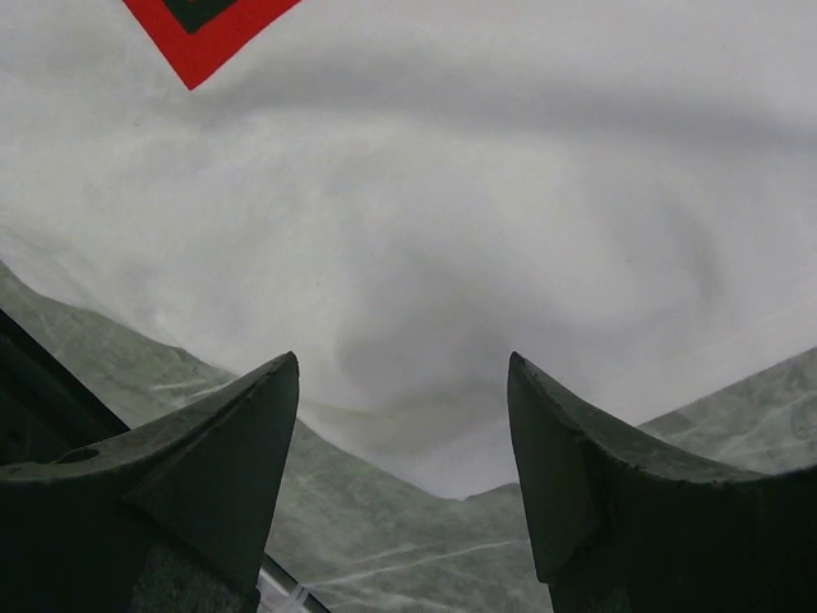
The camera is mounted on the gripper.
For the fingertips to be even with the white cloth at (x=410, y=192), the arm must advance 66mm.
In the left-right direction, the white cloth is displaced from the claw by 2mm to the right.
